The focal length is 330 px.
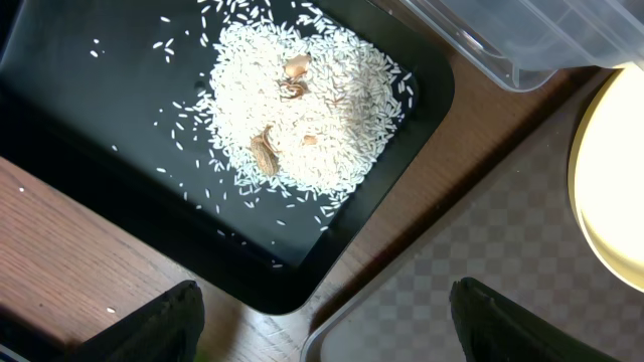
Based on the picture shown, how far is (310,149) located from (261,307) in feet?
0.351

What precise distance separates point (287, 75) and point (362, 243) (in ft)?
0.424

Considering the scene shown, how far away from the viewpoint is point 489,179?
0.713 feet

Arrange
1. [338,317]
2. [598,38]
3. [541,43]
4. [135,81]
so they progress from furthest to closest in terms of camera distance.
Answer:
[338,317] → [135,81] → [541,43] → [598,38]

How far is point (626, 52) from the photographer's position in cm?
12.1

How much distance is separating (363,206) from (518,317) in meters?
0.144

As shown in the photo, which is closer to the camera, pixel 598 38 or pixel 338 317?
pixel 598 38

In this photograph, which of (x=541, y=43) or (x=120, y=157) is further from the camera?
(x=120, y=157)

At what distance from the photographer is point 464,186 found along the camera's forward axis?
22.6 centimetres

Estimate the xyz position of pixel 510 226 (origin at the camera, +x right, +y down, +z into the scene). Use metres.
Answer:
(0.131, 0.032, 0.229)

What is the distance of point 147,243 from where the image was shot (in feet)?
0.652

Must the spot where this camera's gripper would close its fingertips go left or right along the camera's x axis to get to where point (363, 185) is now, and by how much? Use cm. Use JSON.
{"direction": "right", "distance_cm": 2.8}

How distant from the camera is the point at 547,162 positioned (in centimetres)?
21.3

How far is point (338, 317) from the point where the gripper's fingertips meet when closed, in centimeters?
16.6

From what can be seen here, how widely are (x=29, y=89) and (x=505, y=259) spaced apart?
35.7 cm

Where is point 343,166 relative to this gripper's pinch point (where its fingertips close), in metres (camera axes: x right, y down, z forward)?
(0.014, -0.044, 0.126)

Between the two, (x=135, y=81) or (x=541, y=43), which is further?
(x=135, y=81)

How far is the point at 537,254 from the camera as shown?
0.233 meters

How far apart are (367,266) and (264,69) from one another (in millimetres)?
158

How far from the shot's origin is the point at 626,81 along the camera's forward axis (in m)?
0.195

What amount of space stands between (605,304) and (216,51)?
32.8cm

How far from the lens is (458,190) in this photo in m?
0.227

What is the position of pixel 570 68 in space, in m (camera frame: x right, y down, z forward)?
(0.155, -0.071, 0.204)

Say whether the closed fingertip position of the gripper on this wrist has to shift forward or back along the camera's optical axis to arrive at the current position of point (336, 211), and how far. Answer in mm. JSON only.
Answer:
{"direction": "forward", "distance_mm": 137}

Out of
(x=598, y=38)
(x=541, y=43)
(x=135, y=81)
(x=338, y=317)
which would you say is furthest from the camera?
(x=338, y=317)

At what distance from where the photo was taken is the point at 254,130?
21.8 cm

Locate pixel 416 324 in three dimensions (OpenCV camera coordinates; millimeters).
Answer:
(71, 110, 251)
